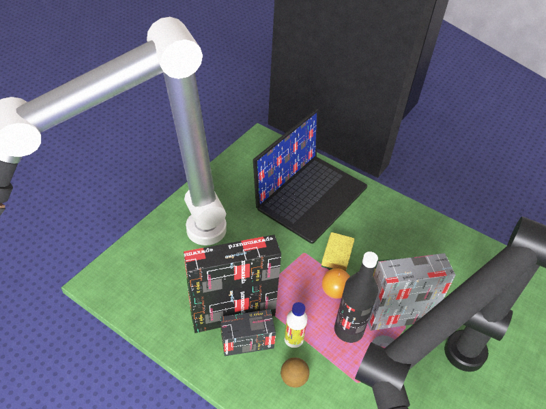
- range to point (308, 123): 1.64 metres
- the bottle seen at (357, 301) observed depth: 1.21 metres
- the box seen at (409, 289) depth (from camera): 1.25 metres
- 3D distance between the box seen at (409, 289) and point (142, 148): 1.78 metres
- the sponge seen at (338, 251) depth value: 1.49 metres
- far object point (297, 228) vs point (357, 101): point (357, 101)
